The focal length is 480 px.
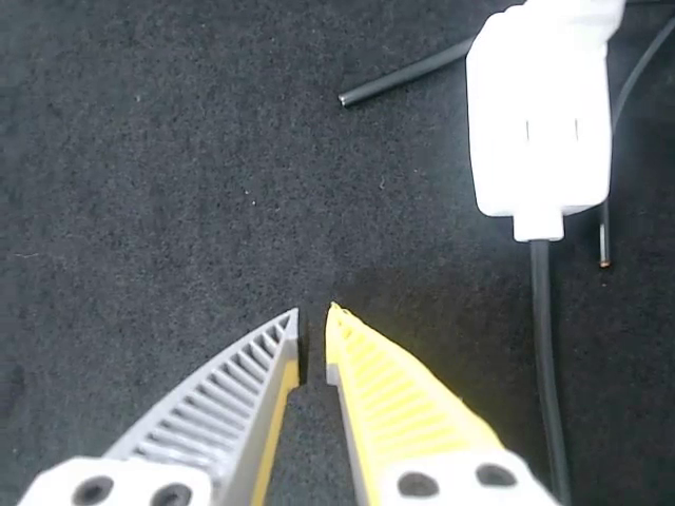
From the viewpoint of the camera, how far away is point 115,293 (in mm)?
154

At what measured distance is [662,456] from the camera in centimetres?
12.3

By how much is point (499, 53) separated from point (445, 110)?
0.026m

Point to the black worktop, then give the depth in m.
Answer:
(158, 158), 0.157 m

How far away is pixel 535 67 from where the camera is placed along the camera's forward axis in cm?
11.3

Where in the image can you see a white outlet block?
(540,116)

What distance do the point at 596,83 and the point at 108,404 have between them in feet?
0.532

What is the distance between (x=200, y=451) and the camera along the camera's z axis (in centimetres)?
8.0

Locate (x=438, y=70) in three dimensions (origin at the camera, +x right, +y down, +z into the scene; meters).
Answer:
(0.034, -0.053, 0.144)

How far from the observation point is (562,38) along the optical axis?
4.33 inches

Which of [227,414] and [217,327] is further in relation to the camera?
[217,327]

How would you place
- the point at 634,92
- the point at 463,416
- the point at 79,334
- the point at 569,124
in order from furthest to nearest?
the point at 79,334 → the point at 634,92 → the point at 569,124 → the point at 463,416

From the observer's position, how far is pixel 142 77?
16.1 centimetres

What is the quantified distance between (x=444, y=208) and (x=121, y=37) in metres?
0.123

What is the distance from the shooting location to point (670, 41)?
13.5cm

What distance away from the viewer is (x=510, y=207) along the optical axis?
0.121 m

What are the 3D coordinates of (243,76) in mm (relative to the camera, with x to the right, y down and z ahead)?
(-27, -55, 155)

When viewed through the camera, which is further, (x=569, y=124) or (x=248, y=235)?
(x=248, y=235)

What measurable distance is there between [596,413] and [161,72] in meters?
0.165
